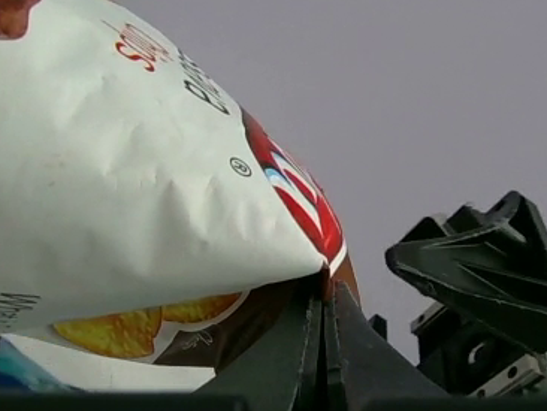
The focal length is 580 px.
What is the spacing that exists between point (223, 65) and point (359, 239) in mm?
262

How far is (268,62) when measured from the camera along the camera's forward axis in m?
0.685

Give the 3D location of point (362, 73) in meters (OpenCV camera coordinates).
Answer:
(0.100, -0.147, 0.649)

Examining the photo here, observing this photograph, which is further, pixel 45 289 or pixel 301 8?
pixel 301 8

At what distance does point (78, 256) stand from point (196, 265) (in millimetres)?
21

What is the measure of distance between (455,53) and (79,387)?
487mm

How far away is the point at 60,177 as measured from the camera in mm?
106

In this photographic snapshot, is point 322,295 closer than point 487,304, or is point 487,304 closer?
point 322,295

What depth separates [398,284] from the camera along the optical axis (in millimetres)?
668

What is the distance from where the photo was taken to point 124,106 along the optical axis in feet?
0.378

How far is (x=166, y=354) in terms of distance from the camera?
0.471 feet

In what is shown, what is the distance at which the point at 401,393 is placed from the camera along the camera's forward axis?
3.01 inches

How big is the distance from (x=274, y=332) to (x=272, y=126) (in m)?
0.599

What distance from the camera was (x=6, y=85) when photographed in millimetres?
105

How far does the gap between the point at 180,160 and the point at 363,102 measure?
22.05 inches

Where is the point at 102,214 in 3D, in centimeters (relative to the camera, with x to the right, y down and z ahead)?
(-3.1, 0.2, 10.9)

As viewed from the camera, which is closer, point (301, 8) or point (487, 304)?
point (487, 304)

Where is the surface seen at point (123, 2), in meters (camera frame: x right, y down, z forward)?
(-0.181, -0.248, 0.738)

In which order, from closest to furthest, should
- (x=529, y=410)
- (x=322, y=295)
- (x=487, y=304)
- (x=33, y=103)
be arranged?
1. (x=529, y=410)
2. (x=33, y=103)
3. (x=322, y=295)
4. (x=487, y=304)

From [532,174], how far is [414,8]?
0.219m

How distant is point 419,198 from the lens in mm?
646

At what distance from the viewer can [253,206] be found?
4.71 inches

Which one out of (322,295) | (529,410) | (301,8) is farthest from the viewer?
(301,8)
